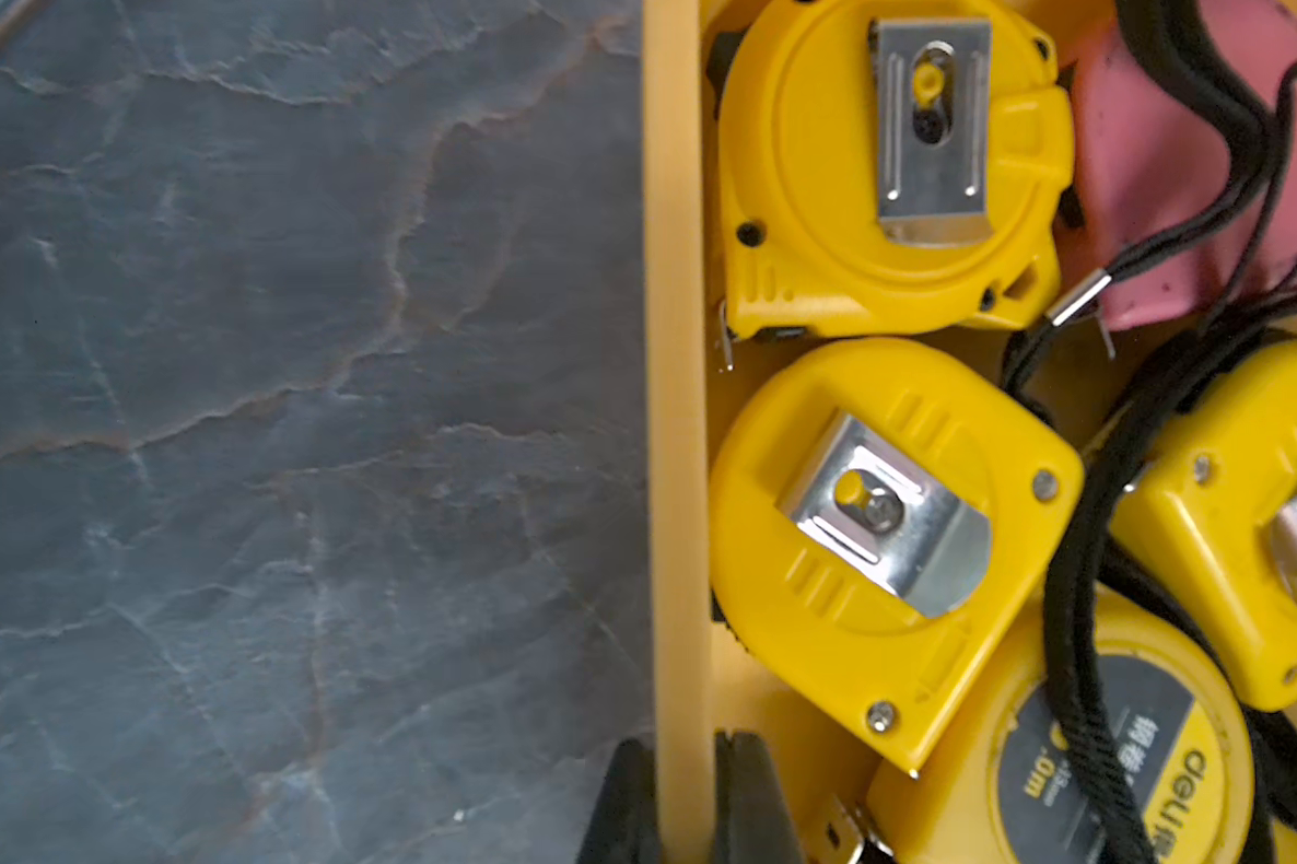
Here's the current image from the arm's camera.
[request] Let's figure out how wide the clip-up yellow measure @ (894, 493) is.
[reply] 5.5 cm
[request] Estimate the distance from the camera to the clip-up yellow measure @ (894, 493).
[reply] 11.9 cm
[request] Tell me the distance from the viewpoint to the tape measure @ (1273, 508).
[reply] 12.8 cm
